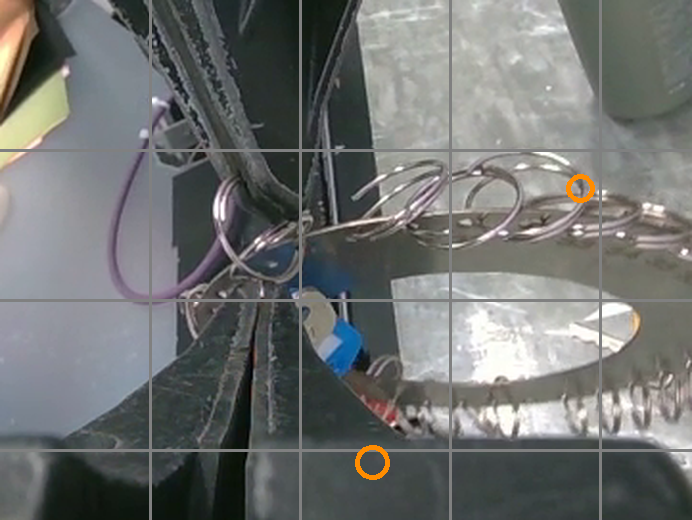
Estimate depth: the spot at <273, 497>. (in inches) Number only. 1.3
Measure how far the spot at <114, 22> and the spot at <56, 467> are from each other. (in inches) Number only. 30.0
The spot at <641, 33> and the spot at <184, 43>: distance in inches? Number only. 11.1
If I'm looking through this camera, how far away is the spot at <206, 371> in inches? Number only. 3.8
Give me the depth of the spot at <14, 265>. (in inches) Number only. 25.0
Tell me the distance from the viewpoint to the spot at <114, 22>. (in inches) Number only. 28.4
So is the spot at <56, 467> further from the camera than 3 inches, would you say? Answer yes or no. no
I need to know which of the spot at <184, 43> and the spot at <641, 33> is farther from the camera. spot at <641, 33>
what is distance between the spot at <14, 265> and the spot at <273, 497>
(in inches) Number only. 26.3
